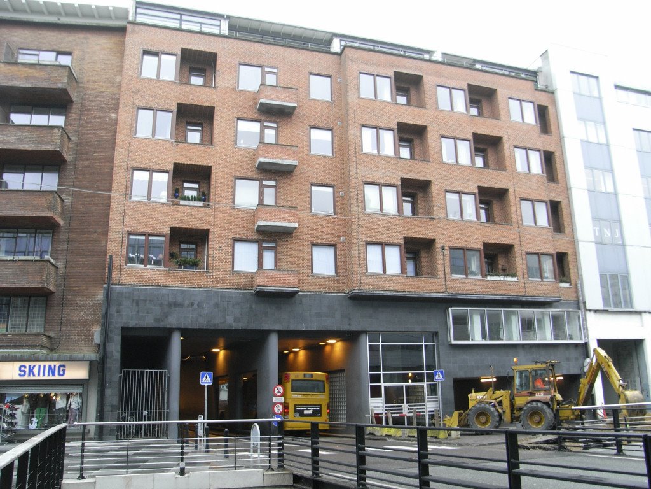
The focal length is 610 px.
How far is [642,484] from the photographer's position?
21.0 ft

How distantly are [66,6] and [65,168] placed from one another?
9072 mm

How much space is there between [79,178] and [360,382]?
16284 millimetres

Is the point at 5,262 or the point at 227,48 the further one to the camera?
the point at 227,48

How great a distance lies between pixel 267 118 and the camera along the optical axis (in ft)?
101

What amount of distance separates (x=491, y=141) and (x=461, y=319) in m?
11.0

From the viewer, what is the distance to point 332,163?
3133 centimetres

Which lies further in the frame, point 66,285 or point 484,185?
point 484,185

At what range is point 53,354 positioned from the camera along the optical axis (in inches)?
988

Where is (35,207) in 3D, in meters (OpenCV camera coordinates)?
(-12.43, -1.60, 25.98)

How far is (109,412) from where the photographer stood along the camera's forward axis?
80.7ft

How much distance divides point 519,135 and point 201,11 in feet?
62.6

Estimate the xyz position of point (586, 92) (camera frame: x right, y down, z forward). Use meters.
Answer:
(16.48, -9.62, 38.22)

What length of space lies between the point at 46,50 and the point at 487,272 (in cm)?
2549

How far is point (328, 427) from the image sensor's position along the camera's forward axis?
29.4 meters

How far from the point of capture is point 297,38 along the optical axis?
116 ft

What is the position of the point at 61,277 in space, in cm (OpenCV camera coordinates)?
(-1177, 146, 2695)

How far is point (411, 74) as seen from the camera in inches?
1315

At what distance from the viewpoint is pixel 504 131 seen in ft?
114

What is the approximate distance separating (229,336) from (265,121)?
10.9m
